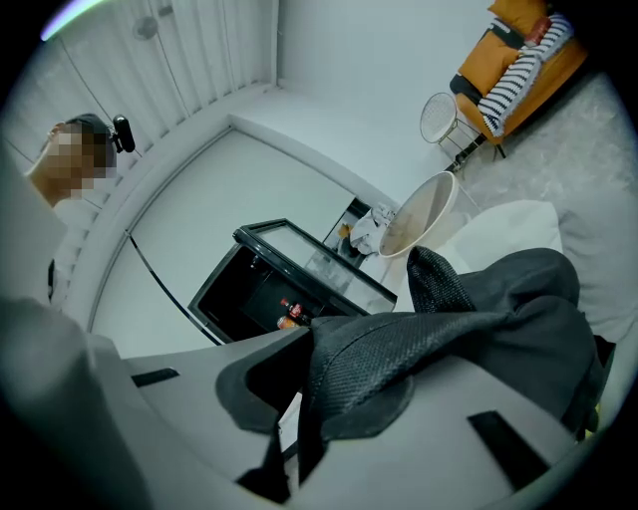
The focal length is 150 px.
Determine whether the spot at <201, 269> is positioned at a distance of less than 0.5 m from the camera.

No.

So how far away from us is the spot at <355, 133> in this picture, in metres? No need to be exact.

Roughly 1.37 m.

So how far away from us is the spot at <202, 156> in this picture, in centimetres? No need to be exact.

The depth is 131 cm.

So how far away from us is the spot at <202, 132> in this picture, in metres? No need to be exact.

I'd estimate 1.20 m.

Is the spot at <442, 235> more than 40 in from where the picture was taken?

No.

